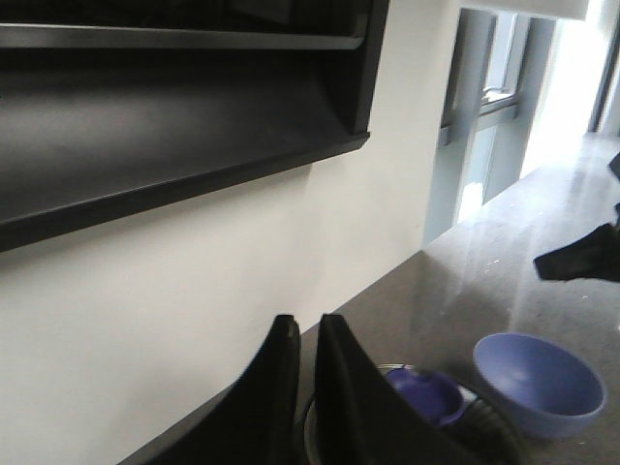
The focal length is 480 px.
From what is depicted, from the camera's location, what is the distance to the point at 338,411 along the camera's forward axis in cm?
7.9

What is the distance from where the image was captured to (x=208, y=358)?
0.564m

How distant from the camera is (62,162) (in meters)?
0.310

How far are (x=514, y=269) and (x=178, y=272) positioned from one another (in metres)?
0.710

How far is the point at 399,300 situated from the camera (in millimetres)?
819

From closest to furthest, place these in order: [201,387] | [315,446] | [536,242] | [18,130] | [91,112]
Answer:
[315,446] → [18,130] → [91,112] → [201,387] → [536,242]

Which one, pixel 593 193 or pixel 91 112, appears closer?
pixel 91 112

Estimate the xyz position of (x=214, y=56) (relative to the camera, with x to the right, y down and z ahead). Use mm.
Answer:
(-83, -135, 415)

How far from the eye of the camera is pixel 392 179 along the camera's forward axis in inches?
31.95

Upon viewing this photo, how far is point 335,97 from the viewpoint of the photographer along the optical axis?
0.531 metres

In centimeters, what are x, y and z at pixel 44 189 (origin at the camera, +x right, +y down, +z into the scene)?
(-16.5, -1.5, 29.9)

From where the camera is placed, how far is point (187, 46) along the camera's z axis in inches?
13.43

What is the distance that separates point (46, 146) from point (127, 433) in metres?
0.330

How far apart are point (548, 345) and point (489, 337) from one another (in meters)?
0.076

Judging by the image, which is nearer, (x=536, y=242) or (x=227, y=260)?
(x=227, y=260)

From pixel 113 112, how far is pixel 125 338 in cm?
22.5

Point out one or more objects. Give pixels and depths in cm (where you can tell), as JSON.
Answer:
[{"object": "dark range hood", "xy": [146, 108], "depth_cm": 36.1}, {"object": "blue bowl", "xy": [538, 383], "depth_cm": 63.9}, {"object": "glass lid", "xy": [484, 414]}, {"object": "grey speckled counter", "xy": [542, 212], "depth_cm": 124.7}]

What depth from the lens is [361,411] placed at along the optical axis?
0.074 metres
